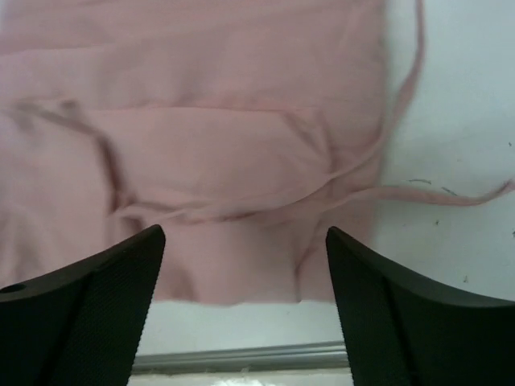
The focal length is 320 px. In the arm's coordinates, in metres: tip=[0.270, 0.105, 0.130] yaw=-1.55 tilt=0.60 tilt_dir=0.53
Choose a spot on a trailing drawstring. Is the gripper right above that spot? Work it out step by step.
Trailing drawstring: at (418, 193)
Spot straight below the gripper: (289, 177)
Offset right in the image ~ 0.093 m
Offset up in the image ~ -0.010 m
Image right, in the arm's axes = (cos(yaw), sin(yaw)) = (cos(-1.55), sin(-1.55)) = (0.021, -1.000)
Image up, in the arm's axes = (-sin(yaw), cos(yaw)) = (1.000, 0.021)
Move = offset right * image right + offset up * image up = 0.093 * (0.021, -1.000) + (-0.010) * (1.000, 0.021) = (-0.008, -0.093) m
Goal = tip + move = (0.270, 0.105) + (-0.008, -0.093) = (0.262, 0.012) m
Distance to move = sqrt((-0.008)**2 + (-0.093)**2) = 0.093 m
Lined up (within 0.02 m)? 0.093 >= 0.02, so no
